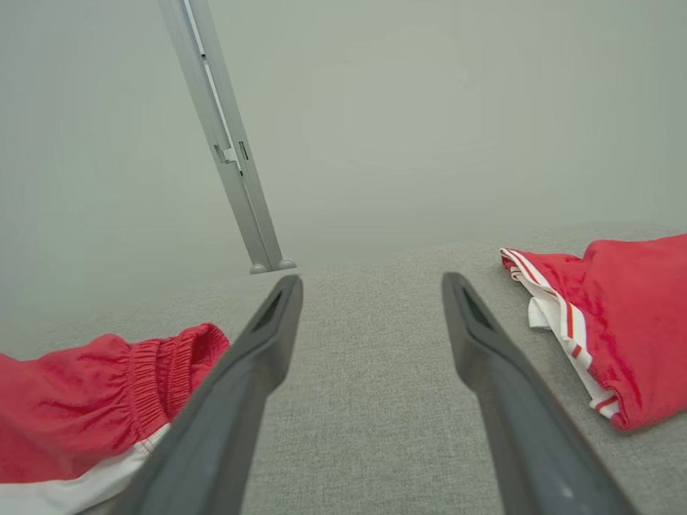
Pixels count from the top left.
dist pixel [663, 366] to the plain pale wall at [438, 107] in meters? No need to be exact.
Answer:
0.56
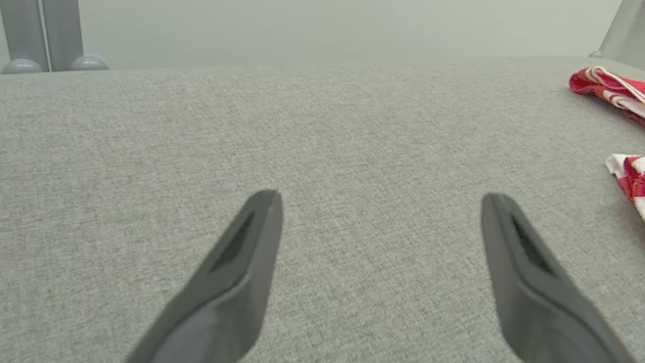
dist pixel [553, 208] to pixel [107, 300] in meters? No need to be exact.
Answer:
0.21
